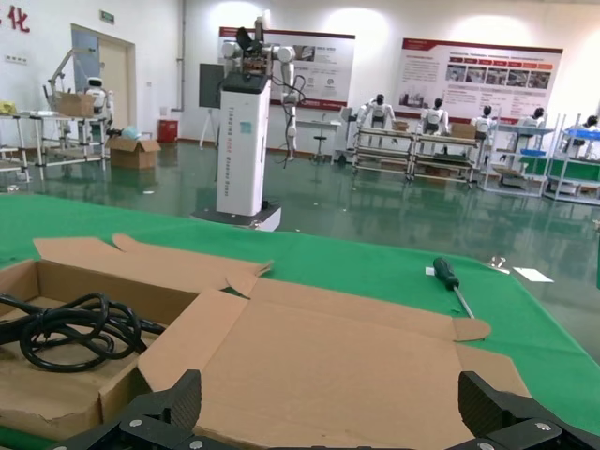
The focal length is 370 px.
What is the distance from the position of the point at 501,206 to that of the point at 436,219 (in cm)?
139.8

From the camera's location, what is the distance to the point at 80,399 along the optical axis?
0.335 metres

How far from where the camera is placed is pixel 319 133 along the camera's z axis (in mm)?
6499

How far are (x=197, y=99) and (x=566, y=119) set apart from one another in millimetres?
6215

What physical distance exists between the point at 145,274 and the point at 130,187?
4023mm

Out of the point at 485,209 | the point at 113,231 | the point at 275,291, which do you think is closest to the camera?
the point at 275,291

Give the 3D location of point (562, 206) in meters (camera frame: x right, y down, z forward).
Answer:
(3.696, -0.292, 5.167)

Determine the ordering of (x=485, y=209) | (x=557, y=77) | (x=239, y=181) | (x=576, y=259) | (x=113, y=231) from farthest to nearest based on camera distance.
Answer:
(x=557, y=77) → (x=485, y=209) → (x=576, y=259) → (x=239, y=181) → (x=113, y=231)

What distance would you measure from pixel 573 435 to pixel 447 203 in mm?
4972

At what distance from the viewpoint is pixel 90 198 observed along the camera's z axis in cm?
360.5

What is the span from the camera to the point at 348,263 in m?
0.708

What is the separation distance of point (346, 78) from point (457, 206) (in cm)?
303.1

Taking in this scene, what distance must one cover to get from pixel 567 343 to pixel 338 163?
6063mm

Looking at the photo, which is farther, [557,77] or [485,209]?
[557,77]

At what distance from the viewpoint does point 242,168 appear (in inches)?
99.14

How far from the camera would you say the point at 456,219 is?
4.083m

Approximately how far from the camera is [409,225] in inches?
148.38

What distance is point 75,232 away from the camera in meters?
0.719

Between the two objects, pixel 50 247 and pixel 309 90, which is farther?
pixel 309 90

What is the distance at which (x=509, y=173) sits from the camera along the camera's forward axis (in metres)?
5.574

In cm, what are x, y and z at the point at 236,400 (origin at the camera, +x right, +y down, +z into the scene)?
(-5.4, 14.4, 30.2)

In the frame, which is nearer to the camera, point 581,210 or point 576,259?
point 576,259

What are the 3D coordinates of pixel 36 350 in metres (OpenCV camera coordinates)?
(-0.282, 0.130, 0.385)
